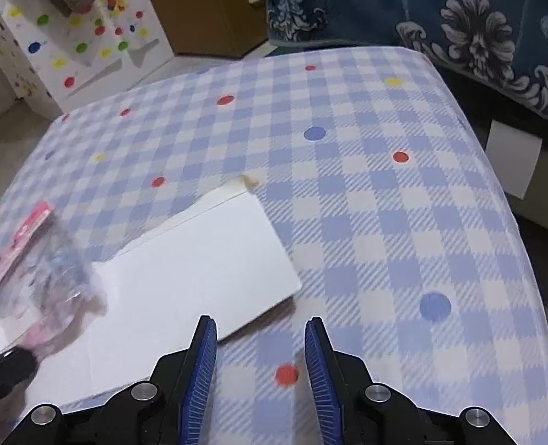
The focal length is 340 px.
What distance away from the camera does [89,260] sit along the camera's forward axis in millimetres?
195

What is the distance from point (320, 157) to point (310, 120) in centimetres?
4.2

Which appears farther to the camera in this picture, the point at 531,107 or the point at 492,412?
the point at 531,107

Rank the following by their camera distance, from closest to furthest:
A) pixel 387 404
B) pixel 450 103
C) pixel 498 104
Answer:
pixel 387 404, pixel 450 103, pixel 498 104

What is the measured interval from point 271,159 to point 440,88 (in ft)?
0.55

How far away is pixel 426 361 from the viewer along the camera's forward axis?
0.402 ft

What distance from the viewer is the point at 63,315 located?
0.529 feet

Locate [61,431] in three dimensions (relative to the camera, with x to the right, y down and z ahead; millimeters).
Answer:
(-49, 48, 56)

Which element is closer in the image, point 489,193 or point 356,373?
point 356,373

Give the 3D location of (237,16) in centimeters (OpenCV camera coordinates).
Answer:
(-13.6, -83.1, 118.4)

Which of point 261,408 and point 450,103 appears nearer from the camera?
point 261,408

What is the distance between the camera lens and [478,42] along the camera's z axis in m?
0.30

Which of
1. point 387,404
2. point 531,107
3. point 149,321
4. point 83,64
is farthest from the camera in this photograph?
point 83,64

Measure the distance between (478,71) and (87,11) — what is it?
141.3 centimetres

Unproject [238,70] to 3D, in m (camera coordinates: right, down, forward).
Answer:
(-0.033, -0.150, 0.310)

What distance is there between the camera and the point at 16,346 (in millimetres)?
146

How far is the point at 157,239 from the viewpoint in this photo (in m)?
0.19

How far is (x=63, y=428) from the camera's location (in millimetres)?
58

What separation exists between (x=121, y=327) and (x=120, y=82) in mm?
1504

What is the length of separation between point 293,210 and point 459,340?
108 millimetres

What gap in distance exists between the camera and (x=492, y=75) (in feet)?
1.06

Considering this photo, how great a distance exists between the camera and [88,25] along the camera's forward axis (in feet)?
3.55

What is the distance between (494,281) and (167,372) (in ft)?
0.48
